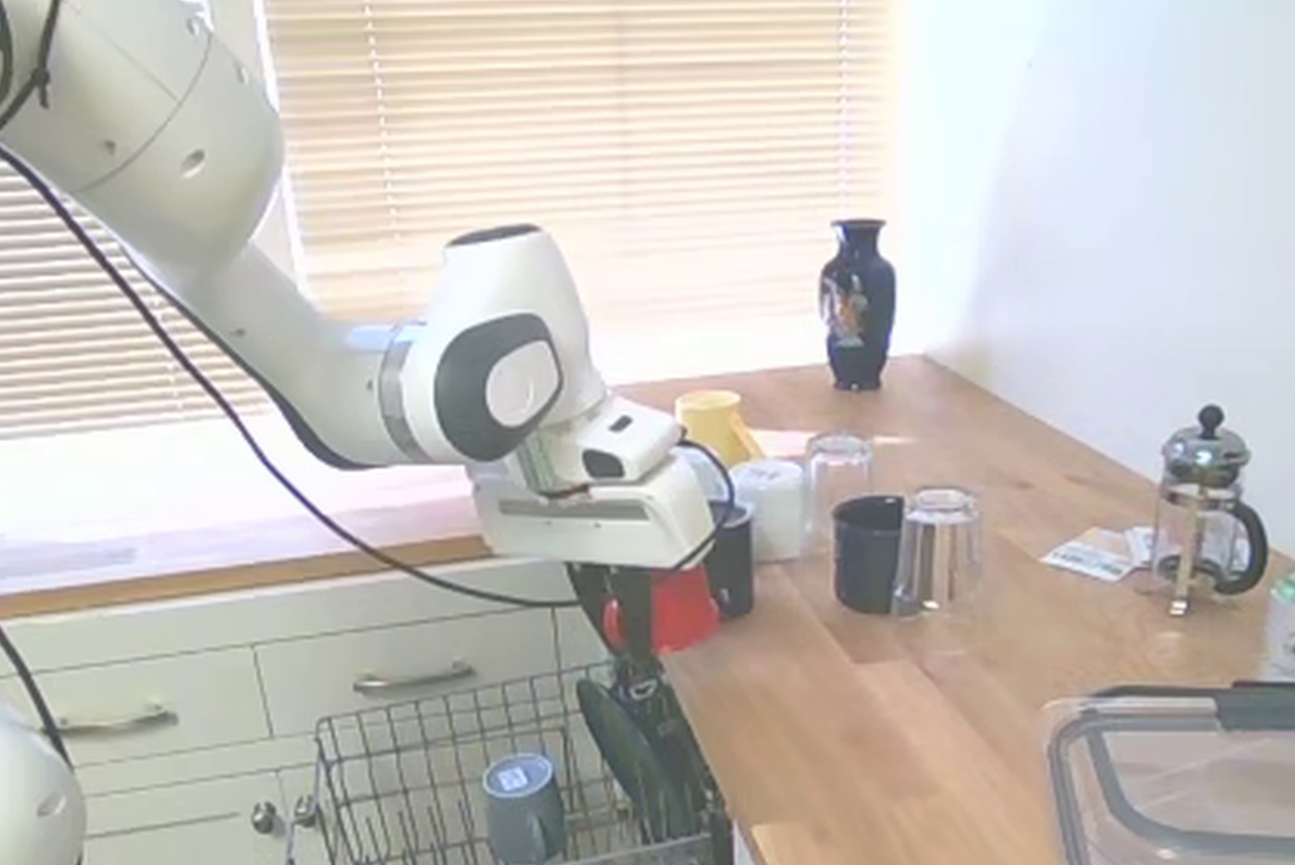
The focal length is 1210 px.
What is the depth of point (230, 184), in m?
0.593
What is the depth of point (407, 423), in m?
0.758
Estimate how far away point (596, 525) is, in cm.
89.5
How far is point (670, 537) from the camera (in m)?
0.861
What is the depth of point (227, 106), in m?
0.581
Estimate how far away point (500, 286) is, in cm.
78.1
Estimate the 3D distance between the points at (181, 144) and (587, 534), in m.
0.417
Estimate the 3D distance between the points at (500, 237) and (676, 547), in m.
0.243
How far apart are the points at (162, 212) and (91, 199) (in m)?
0.033
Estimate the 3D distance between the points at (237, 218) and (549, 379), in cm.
23.5
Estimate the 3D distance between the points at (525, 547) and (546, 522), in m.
0.040
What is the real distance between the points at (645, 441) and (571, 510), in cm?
10.0
